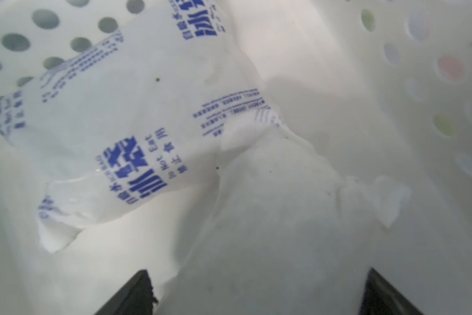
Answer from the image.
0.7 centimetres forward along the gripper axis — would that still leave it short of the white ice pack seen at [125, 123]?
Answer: Yes
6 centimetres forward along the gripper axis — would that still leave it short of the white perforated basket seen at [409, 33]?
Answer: No
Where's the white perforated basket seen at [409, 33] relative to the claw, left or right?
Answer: My answer: right.
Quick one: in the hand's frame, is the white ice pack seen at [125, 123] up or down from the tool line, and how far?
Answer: The gripper's vertical error to the white ice pack seen at [125, 123], expressed in its own frame, is 5.4 centimetres up.
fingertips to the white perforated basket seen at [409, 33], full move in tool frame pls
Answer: Move 5.5 centimetres right, 8.2 centimetres up and 2.7 centimetres forward.
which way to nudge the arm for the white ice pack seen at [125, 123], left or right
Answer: Should be left.
